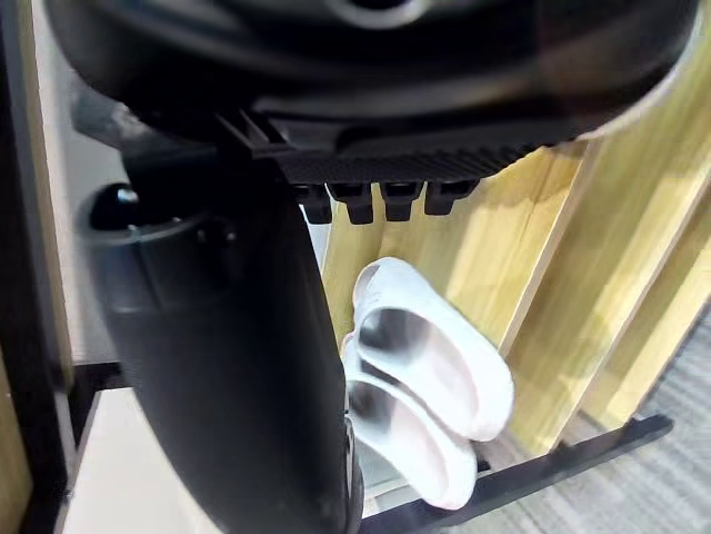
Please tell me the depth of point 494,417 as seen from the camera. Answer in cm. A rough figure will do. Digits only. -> 25
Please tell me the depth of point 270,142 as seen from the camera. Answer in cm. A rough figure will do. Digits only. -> 5
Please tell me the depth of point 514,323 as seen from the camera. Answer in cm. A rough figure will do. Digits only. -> 26
